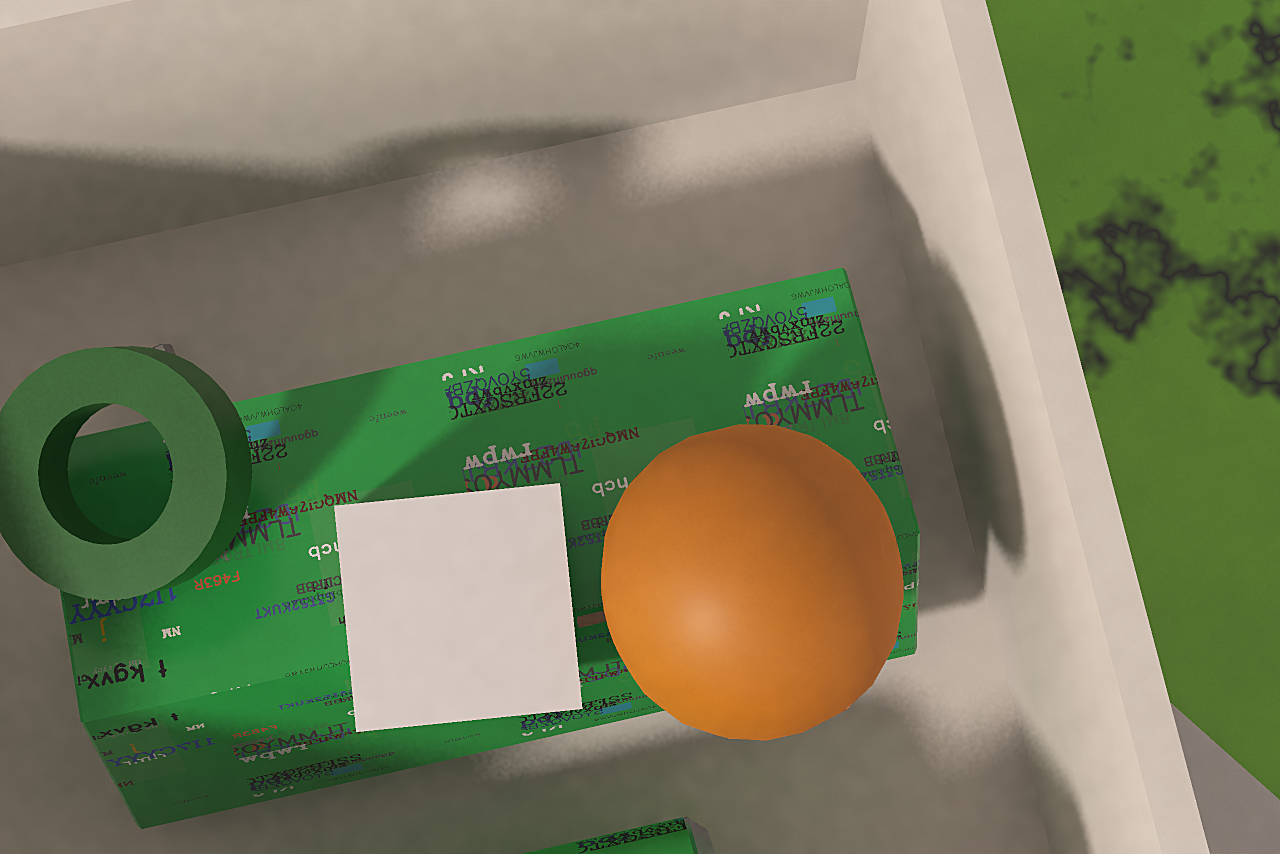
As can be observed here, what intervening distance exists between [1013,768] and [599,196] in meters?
0.183

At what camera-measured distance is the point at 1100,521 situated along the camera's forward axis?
731 millimetres

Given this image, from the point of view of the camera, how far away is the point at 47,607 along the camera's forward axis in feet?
2.946

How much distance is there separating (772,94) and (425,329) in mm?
110

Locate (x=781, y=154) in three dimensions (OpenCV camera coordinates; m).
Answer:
(0.037, -0.071, 0.924)

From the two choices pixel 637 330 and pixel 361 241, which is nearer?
pixel 637 330

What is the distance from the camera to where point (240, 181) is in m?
0.894

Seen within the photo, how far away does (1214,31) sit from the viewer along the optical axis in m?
0.935

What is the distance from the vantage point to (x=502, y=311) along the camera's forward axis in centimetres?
91.5

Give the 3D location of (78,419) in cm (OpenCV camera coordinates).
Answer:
(-12.9, -0.2, 80.9)

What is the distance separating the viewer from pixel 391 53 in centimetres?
82.7

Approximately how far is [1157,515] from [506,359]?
0.600 feet

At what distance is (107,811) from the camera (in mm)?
886

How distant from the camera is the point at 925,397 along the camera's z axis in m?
0.909

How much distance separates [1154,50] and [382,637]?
292 mm

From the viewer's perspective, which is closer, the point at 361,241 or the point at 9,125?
the point at 9,125
